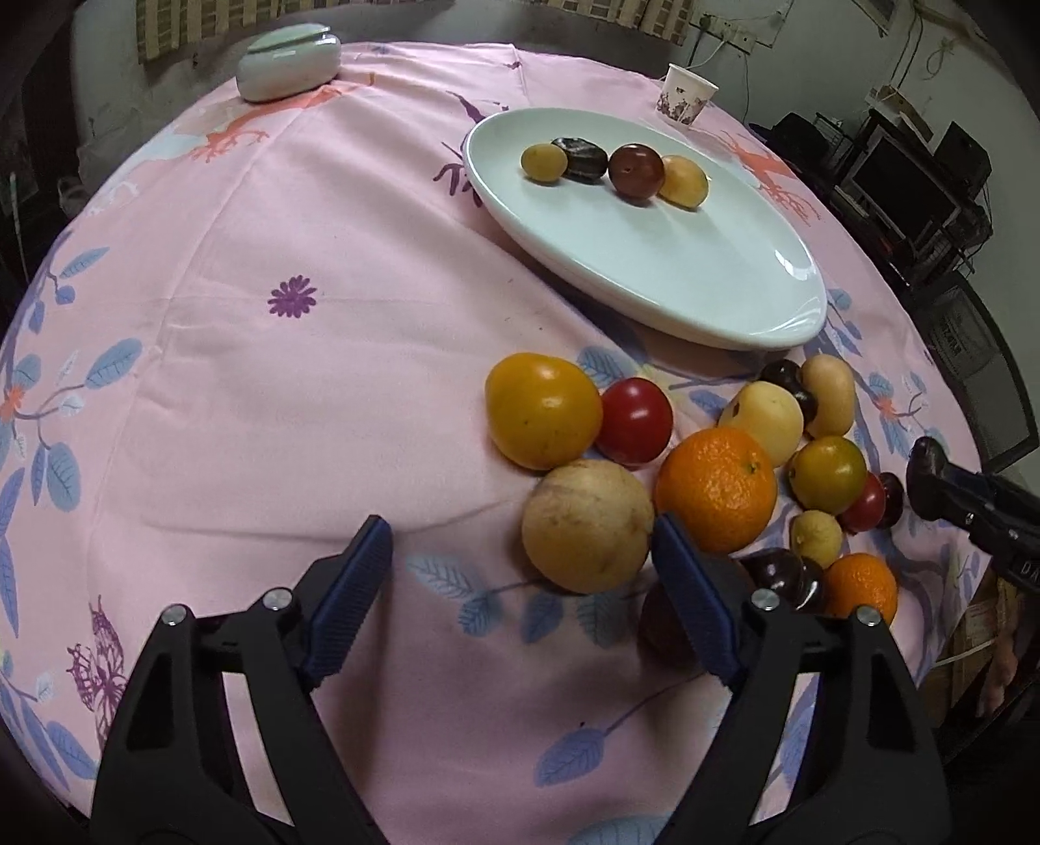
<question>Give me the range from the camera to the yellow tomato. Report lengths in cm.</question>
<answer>12.1 cm</answer>
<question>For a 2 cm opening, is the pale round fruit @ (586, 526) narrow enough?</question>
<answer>no</answer>
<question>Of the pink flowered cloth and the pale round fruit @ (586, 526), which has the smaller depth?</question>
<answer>the pale round fruit</answer>
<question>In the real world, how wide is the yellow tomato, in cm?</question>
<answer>3.7 cm</answer>
